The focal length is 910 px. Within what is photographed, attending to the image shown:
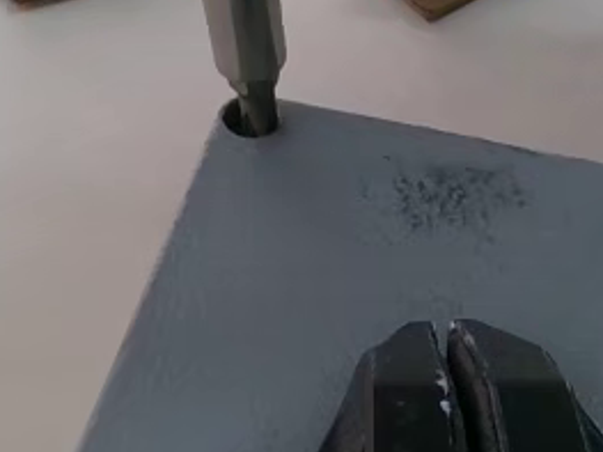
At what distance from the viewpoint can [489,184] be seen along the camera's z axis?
0.113 meters

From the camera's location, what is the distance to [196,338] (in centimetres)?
9.8

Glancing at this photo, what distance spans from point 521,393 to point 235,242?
42 millimetres

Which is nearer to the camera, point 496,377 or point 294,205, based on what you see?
point 496,377

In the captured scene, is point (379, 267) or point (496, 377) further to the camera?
point (379, 267)

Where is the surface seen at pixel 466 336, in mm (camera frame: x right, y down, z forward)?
(17, 11, 89)

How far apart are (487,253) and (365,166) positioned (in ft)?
0.065

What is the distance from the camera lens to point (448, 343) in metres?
0.093

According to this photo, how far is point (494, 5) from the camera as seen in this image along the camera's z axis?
0.692 feet

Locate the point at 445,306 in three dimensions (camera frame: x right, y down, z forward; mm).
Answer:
(16, 9, 100)

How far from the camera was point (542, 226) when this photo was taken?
4.29 inches

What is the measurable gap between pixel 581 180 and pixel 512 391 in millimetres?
43

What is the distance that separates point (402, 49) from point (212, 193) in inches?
3.99

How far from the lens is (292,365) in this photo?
3.72 inches

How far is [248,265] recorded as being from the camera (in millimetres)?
105

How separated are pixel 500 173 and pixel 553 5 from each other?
0.366 ft

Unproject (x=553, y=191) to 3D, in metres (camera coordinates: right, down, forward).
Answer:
(0.032, -0.004, 0.113)

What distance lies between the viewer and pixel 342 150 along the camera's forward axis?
0.117 meters

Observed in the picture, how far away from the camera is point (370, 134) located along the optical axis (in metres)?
0.119

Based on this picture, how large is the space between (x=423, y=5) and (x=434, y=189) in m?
0.104
